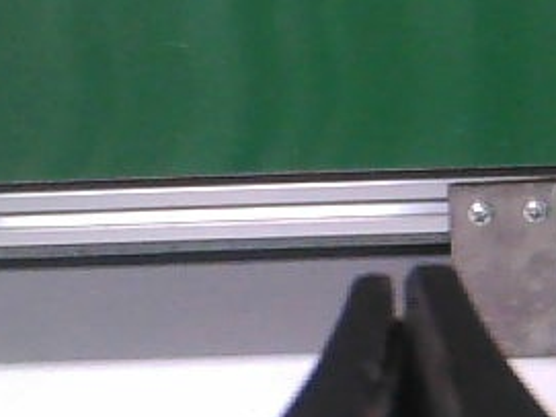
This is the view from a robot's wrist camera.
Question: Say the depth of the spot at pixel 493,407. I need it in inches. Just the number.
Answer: 3.3

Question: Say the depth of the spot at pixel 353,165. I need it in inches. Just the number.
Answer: 11.5

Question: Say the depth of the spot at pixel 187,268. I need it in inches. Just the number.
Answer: 14.7

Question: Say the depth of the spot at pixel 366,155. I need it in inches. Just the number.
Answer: 11.6

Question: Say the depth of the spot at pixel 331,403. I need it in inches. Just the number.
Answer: 3.4

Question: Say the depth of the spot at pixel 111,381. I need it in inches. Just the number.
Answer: 13.3

